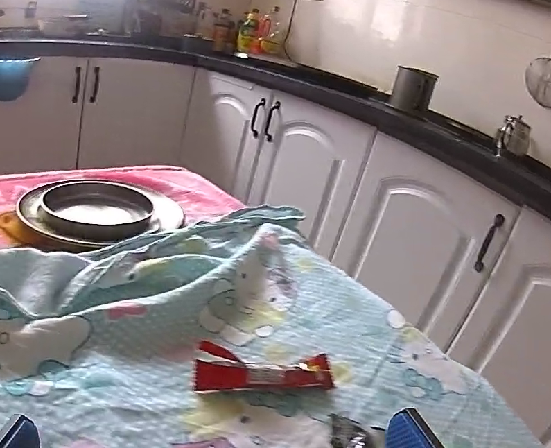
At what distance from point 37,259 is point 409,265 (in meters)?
0.835

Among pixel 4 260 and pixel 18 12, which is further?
pixel 18 12

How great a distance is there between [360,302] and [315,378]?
159 millimetres

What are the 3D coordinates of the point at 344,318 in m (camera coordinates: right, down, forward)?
(0.070, 0.093, 0.420)

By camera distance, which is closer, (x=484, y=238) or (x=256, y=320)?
(x=256, y=320)

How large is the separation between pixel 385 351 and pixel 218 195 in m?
0.356

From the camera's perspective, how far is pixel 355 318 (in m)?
0.424

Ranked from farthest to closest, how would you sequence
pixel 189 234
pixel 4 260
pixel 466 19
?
pixel 466 19, pixel 189 234, pixel 4 260

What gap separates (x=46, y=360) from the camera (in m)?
0.248

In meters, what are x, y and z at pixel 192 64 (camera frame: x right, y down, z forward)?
(-0.290, -0.615, 1.525)

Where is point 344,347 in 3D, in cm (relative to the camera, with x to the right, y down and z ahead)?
(6.5, 10.9, 37.6)

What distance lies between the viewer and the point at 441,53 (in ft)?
4.638

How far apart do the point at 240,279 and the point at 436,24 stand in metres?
1.447

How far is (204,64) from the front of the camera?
1.495 meters

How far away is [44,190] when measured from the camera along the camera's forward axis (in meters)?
0.485

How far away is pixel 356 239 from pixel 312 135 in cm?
31.3

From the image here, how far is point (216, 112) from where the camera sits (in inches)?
58.52

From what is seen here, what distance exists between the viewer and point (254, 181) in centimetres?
137.3

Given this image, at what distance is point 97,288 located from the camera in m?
0.321

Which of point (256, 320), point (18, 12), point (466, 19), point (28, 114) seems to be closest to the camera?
point (256, 320)

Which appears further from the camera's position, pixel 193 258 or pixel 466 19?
pixel 466 19

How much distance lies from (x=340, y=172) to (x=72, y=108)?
35.36 inches

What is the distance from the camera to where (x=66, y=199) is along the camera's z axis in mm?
486
